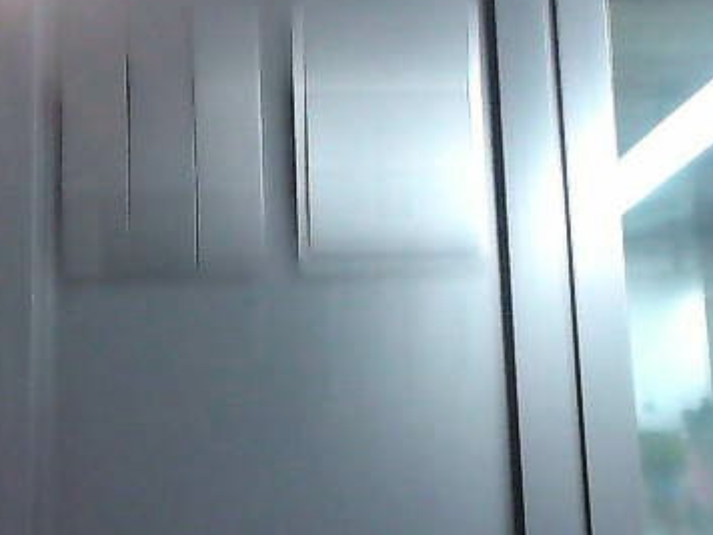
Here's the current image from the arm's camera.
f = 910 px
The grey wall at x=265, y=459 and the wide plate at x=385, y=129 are 175 millimeters apart.
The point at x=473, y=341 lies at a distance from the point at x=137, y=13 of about 238 millimeters.
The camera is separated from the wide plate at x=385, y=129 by 467 millimeters.
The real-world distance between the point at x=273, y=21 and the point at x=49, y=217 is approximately 149 millimeters.
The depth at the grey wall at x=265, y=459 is 431 millimeters.
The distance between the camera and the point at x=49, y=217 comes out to 457 millimeters.
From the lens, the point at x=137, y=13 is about 471 millimeters away.
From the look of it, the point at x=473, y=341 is 453 millimeters from the camera.
